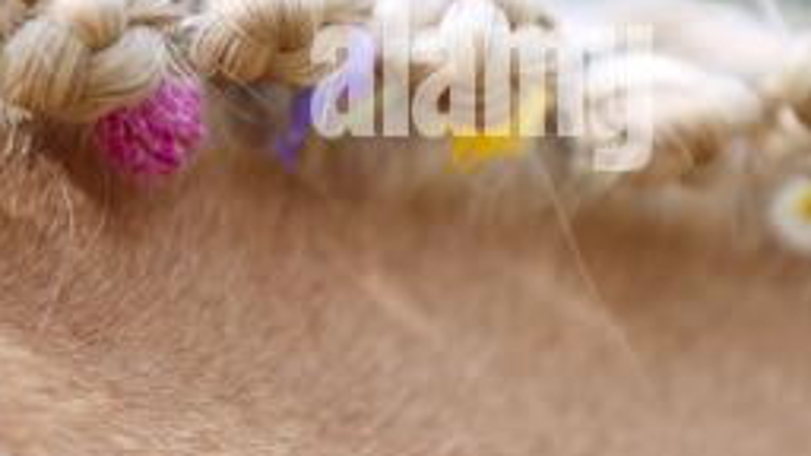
Estimate depth: the pink flower at column 153, row 131. ~75.9 centimetres
